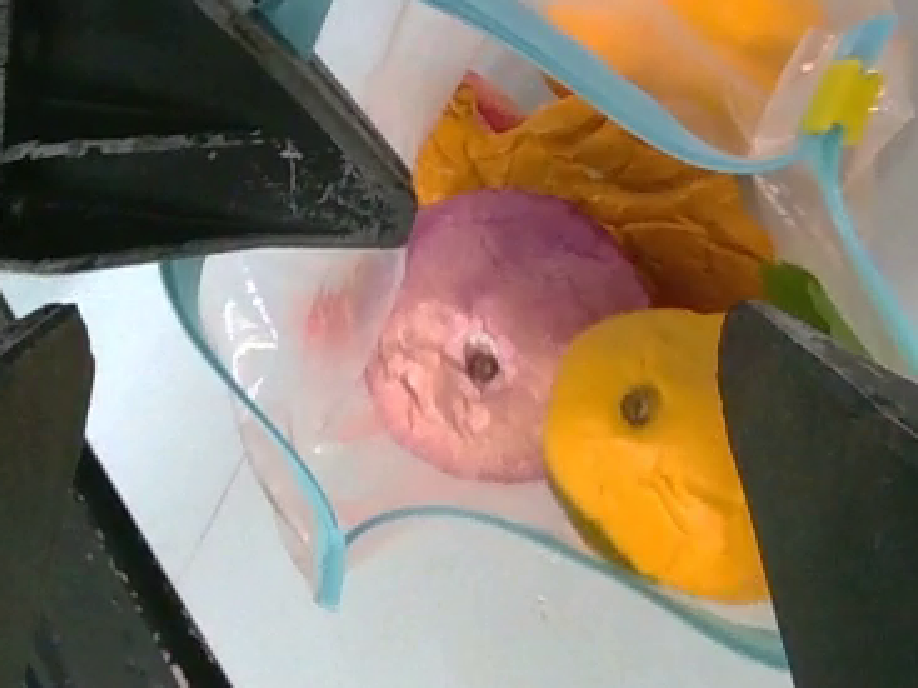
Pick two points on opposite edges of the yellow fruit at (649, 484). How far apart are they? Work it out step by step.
Actual size ~ 5.0 cm
Edges: (621, 317), (666, 585)
Apparent size = sqrt((666 - 621)**2 + (585 - 317)**2) = 272 px
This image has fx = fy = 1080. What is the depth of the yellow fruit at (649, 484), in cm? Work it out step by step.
Distance = focal length * actual size / apparent size = 1080 * 5.0 / 272 = 19.9 cm
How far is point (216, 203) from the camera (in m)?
0.193
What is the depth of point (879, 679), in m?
0.099
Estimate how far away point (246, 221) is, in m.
0.196
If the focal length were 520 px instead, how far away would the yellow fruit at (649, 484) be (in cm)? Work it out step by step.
Distance = focal length * actual size / apparent size = 520 * 5.0 / 272 = 9.6 cm
